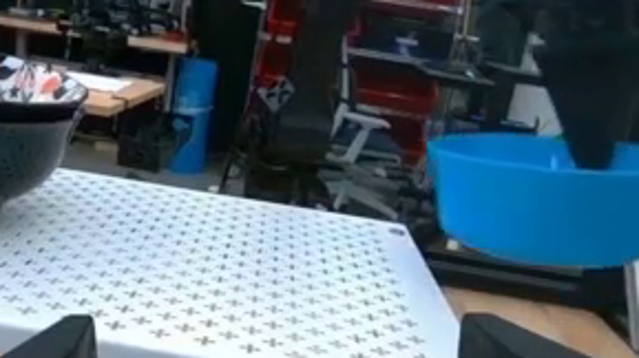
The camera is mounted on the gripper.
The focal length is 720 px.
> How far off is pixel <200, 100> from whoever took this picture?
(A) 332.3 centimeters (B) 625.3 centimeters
(A)
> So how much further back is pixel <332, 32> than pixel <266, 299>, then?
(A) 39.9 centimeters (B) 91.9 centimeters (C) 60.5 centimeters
(A)
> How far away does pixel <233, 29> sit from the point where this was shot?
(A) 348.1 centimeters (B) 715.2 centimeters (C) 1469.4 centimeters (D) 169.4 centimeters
(A)
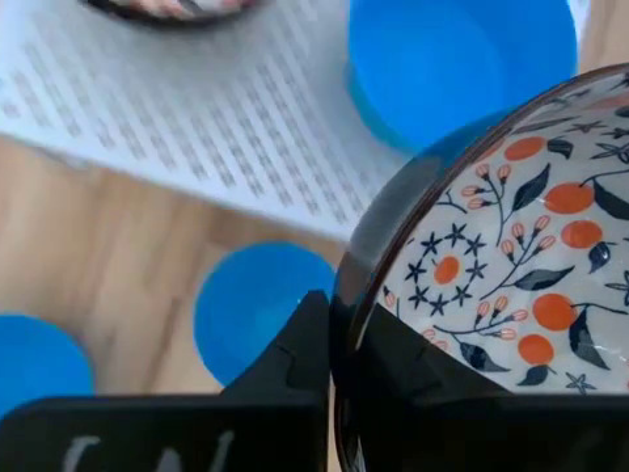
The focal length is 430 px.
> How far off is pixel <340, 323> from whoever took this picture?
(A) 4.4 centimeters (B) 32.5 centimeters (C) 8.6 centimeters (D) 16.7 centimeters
(C)
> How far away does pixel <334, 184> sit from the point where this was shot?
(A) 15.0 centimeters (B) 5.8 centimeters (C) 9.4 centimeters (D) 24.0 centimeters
(D)
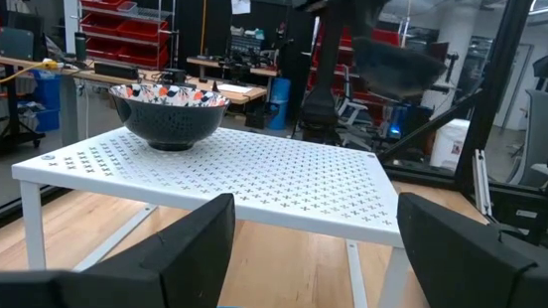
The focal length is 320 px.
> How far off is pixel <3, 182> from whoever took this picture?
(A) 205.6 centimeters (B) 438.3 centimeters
(A)
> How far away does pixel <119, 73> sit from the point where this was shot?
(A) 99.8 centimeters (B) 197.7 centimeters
(B)
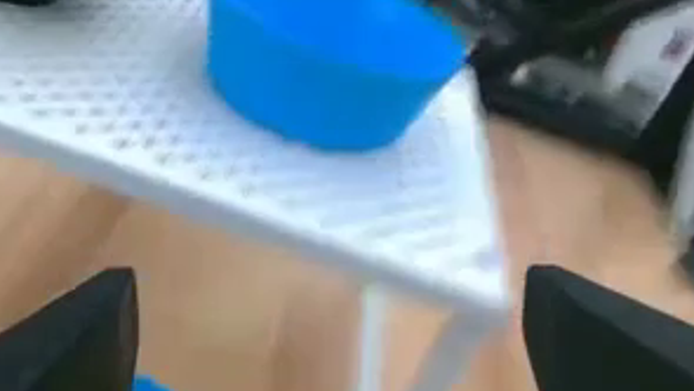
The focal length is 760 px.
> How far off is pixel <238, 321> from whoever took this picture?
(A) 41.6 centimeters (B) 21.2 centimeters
(A)
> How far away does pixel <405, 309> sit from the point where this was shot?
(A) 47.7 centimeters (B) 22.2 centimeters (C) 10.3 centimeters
(A)
